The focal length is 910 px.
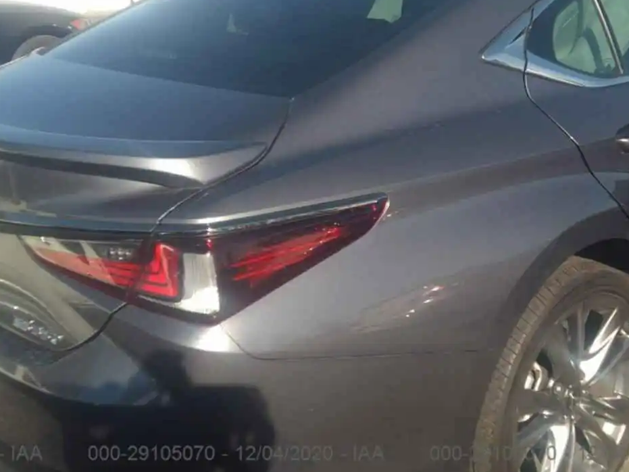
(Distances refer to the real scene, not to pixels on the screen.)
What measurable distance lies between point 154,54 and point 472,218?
107 centimetres

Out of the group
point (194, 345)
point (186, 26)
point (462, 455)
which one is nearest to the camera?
point (194, 345)

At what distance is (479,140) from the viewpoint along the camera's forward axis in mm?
2183

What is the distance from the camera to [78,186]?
1975mm

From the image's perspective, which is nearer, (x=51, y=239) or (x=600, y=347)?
(x=51, y=239)

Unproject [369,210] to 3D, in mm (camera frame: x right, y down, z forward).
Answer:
(120, -55, 1981)

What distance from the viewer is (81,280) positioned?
1.96 m

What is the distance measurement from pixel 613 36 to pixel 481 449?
4.15ft

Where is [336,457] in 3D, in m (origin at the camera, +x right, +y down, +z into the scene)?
(0.05, 0.48, 2.01)

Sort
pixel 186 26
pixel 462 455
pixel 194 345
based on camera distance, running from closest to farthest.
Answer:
pixel 194 345, pixel 462 455, pixel 186 26

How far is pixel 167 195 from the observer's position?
1.89m

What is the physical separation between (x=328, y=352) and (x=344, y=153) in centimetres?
44

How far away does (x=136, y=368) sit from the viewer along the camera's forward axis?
6.23 feet

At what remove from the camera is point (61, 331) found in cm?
202

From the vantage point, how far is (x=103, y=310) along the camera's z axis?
6.35ft

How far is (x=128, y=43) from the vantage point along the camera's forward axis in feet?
9.11

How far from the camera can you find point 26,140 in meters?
2.09

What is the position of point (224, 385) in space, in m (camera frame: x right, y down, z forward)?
(-0.17, 0.30, 1.86)

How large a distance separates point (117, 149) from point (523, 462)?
134cm

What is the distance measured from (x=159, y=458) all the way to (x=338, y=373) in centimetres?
40

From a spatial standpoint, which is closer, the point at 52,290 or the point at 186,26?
the point at 52,290

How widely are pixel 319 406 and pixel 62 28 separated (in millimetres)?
6531
